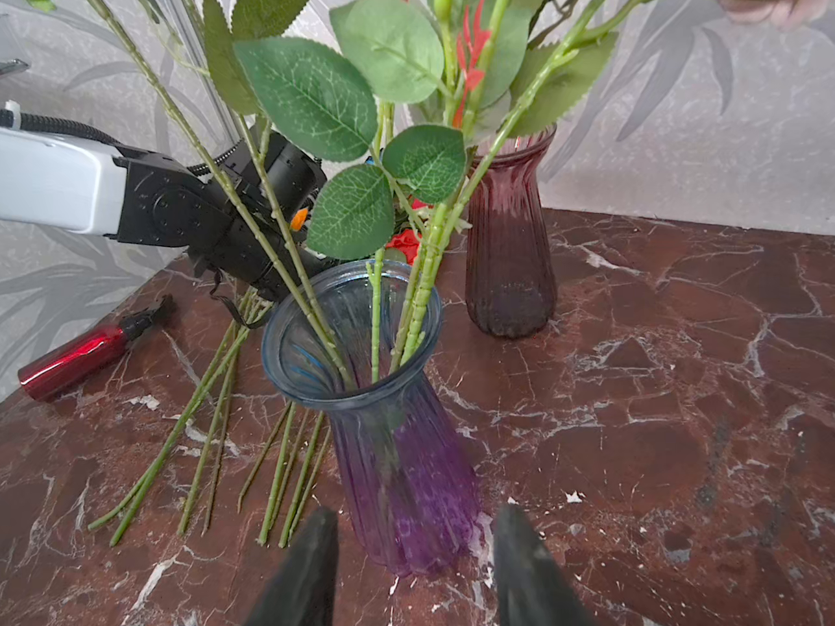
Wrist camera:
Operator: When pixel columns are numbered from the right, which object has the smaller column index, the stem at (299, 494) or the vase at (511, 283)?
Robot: The vase.
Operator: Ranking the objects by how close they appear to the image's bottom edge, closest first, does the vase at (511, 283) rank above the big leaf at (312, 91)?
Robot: Yes.
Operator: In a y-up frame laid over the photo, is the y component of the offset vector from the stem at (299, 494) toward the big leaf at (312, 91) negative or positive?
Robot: Positive.
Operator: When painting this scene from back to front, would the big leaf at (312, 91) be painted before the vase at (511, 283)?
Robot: No.
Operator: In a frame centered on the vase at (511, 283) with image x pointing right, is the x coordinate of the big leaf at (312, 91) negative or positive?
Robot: Negative.
